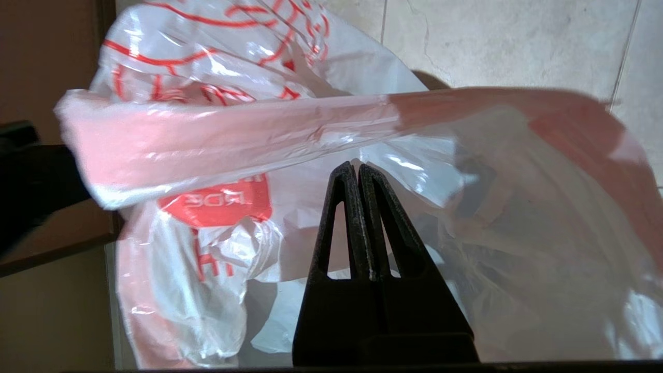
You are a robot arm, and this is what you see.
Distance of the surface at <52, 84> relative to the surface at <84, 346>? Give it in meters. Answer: 0.620 meters
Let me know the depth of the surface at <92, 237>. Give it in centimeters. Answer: 72.0 centimeters
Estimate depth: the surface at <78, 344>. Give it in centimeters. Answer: 79.8 centimeters
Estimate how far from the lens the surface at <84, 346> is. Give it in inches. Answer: 31.8 inches
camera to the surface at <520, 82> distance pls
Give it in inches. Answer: 17.6 inches
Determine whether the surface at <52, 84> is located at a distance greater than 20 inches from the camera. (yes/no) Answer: Yes
